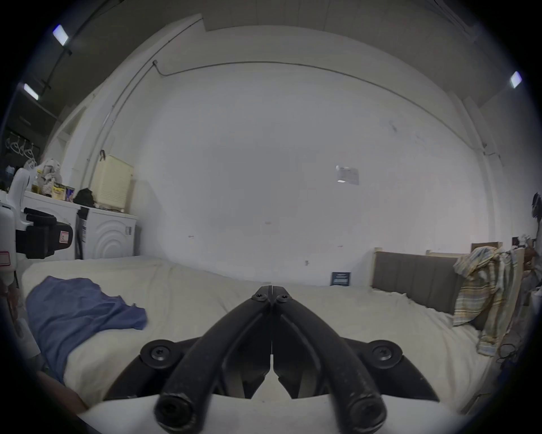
Estimate the camera's range to the spot at (144, 215). Give it in m.
=> 1.30 metres.
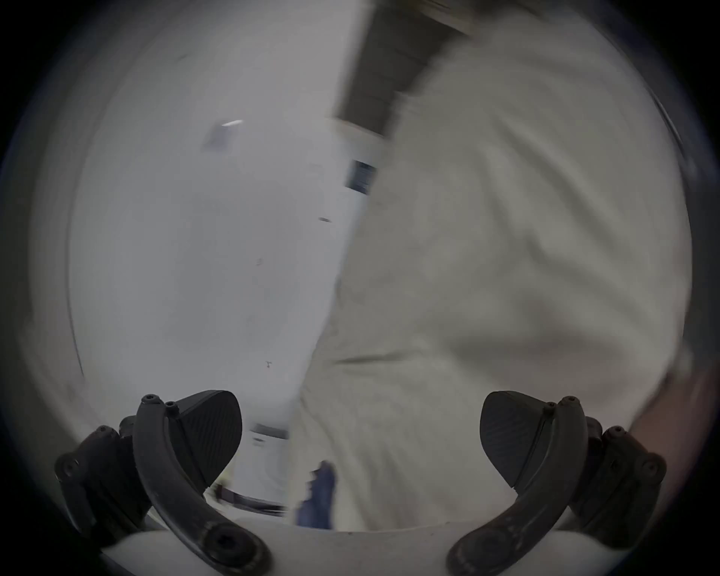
Estimate the camera's range to the spot at (458, 144). Give it in m.
=> 0.33 metres.
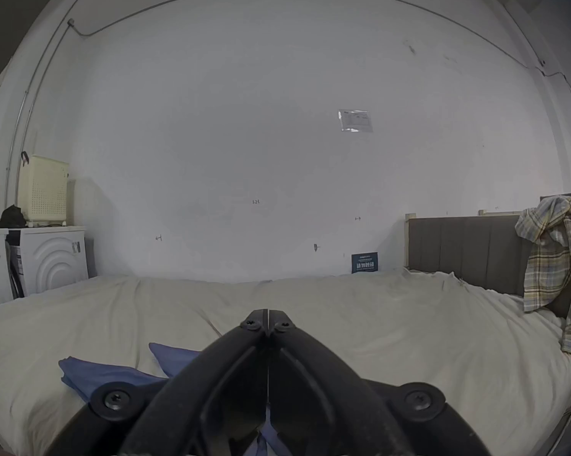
Estimate the camera's range to the spot at (421, 320). Give it in m.
=> 0.54 metres.
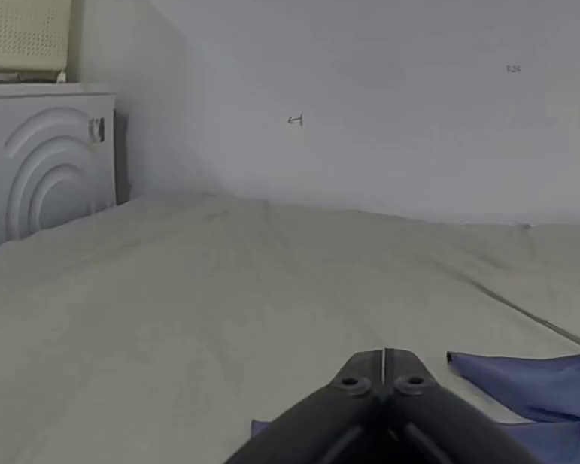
Estimate the camera's range to the spot at (191, 94). Give it in m.
=> 1.35 metres.
